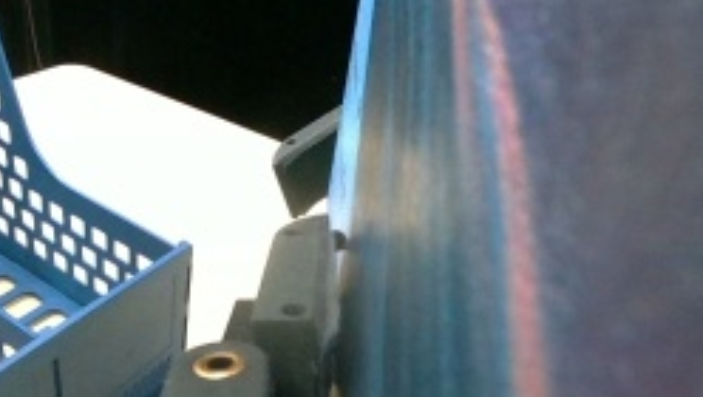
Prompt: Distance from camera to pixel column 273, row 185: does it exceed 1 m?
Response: No.

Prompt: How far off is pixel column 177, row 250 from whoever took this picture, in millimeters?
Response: 299 mm.

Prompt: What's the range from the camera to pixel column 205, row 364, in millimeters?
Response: 82 mm.

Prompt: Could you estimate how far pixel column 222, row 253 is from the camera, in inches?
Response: 17.9 in.

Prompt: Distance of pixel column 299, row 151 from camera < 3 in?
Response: No.

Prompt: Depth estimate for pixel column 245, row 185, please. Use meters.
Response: 0.543 m.

